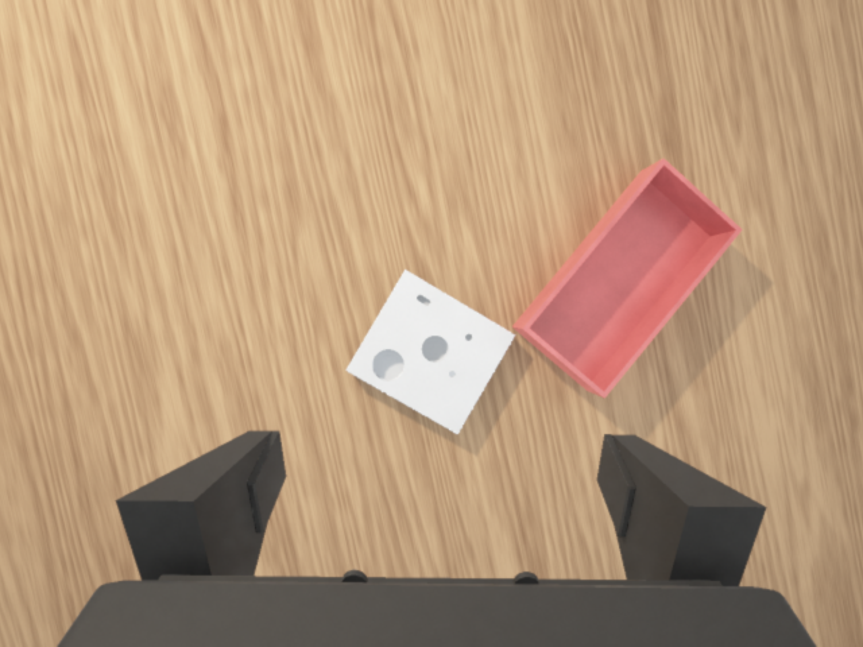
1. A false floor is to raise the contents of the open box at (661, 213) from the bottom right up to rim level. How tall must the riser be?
Approximately 32 millimetres
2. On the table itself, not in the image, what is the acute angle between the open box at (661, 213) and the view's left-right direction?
Approximately 50°
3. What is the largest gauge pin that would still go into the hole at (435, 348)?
Approximately 20 millimetres
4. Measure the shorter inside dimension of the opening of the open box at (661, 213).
Approximately 71 millimetres
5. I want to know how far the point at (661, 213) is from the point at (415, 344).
Approximately 215 millimetres
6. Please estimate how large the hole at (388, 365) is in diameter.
Approximately 23 millimetres
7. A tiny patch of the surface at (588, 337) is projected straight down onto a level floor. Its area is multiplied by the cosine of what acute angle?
Approximately 0°
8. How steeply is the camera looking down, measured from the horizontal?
Approximately 87°
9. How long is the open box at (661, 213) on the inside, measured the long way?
Approximately 151 millimetres
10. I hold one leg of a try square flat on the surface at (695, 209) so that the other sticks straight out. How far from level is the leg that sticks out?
Approximately 0°
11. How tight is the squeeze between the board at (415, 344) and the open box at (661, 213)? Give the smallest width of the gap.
Approximately 5 millimetres
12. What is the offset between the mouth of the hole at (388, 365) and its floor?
Approximately 10 millimetres
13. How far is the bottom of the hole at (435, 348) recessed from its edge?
Approximately 13 millimetres
